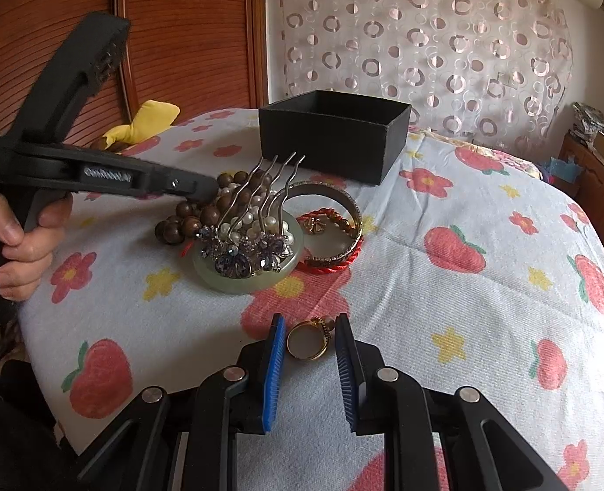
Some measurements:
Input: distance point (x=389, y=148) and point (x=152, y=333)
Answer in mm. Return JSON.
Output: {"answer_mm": 223}
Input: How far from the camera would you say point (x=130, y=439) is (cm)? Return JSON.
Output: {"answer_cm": 4.5}
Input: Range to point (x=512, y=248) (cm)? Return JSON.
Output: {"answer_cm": 16.8}
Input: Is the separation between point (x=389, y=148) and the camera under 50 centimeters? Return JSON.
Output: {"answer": true}
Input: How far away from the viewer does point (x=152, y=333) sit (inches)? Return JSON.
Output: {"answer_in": 4.9}
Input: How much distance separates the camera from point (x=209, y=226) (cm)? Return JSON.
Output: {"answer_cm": 15.9}
